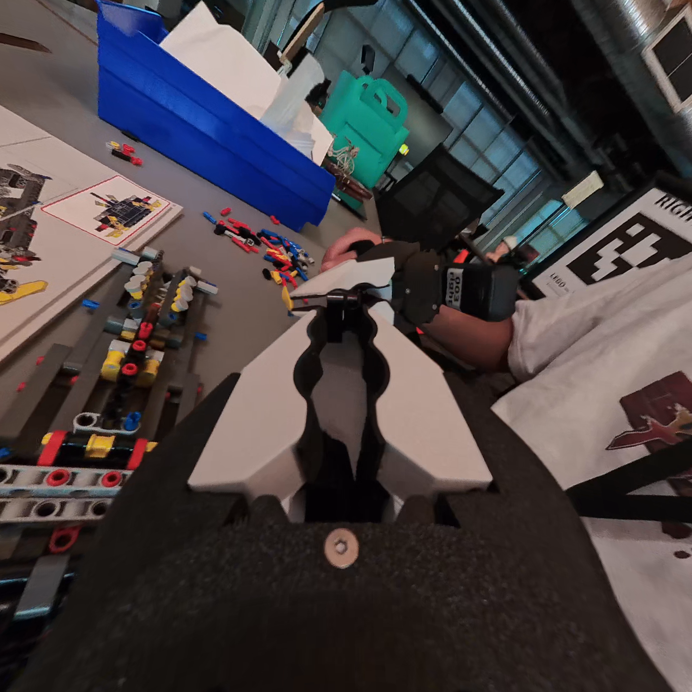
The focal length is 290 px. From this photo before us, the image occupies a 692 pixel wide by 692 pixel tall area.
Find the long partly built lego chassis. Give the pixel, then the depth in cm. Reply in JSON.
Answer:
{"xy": [123, 359], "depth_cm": 15.0}

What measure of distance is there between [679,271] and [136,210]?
547mm

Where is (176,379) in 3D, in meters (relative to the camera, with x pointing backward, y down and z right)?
(-0.178, 0.020, -0.104)

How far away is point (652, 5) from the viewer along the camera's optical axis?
92.16 inches

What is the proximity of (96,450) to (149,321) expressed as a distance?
2.63 inches

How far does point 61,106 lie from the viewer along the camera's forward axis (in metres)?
0.307

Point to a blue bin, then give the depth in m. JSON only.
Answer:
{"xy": [202, 123], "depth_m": 0.350}

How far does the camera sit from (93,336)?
0.539ft

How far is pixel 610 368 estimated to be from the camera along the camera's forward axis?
0.280 m

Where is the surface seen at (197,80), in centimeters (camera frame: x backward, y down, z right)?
(-31.8, -29.1, -16.3)

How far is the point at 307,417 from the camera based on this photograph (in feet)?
0.260

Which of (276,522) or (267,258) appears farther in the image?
(267,258)

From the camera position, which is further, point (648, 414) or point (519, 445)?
point (648, 414)

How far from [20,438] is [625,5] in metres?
4.293

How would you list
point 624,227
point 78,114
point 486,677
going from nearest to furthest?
point 486,677 → point 78,114 → point 624,227

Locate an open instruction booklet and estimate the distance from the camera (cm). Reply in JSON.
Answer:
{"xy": [75, 232], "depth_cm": 21.1}

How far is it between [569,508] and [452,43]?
7.024 m

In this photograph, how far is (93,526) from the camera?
0.117m

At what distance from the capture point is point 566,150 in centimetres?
499.8

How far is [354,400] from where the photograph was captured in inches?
11.02
